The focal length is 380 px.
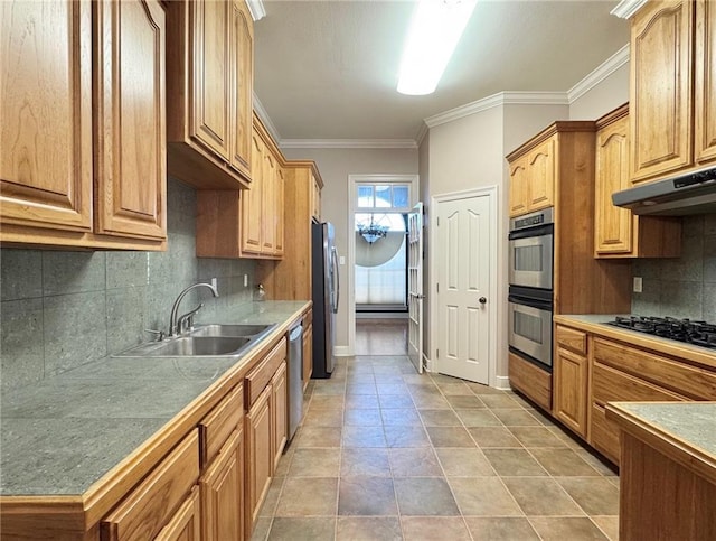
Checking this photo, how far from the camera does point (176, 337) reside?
2.00 meters

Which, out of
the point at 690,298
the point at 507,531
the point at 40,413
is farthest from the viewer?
the point at 690,298

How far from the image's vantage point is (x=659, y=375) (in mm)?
1986

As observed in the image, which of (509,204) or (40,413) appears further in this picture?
(509,204)

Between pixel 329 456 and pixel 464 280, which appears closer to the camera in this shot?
pixel 329 456

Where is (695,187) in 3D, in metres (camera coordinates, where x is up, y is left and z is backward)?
(0.40, -1.63, -1.83)

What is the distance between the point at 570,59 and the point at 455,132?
4.17ft

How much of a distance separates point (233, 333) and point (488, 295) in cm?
262

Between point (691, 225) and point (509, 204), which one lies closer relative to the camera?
point (691, 225)

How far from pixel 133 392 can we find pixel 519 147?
363 centimetres

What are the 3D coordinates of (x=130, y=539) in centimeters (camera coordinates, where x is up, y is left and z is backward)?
(-54, 45, -76)

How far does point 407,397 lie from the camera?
366 cm

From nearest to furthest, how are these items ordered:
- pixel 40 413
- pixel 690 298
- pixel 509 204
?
pixel 40 413, pixel 690 298, pixel 509 204

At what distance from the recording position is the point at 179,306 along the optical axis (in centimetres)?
227

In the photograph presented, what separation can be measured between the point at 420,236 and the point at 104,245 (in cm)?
375

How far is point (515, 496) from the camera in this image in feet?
6.90

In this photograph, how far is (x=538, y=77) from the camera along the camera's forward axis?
3.48 meters

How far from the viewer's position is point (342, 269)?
520cm

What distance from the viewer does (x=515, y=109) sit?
12.7 feet

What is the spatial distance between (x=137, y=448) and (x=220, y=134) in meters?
1.38

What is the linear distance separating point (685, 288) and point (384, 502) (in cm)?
236

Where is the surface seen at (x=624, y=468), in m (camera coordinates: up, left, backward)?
(-0.53, -0.72, -1.03)

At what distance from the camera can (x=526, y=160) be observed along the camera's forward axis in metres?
3.42
